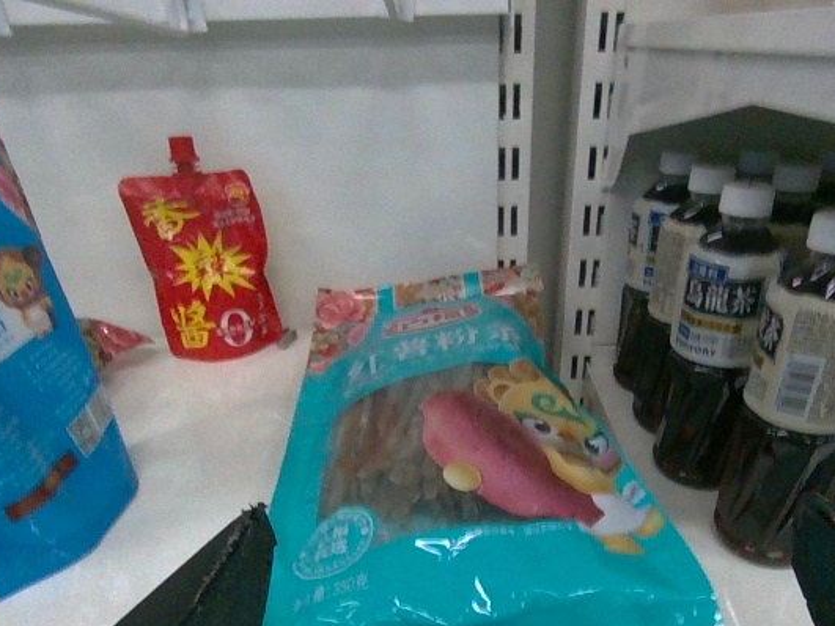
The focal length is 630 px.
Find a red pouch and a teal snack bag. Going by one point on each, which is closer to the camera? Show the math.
Red pouch: pixel (208, 254), depth: about 49.7 cm
Teal snack bag: pixel (481, 474), depth: about 31.7 cm
Compare the depths: 31.7 < 49.7
Closer to the camera: teal snack bag
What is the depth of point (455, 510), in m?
0.298
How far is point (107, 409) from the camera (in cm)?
37.6
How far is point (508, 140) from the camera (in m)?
0.530
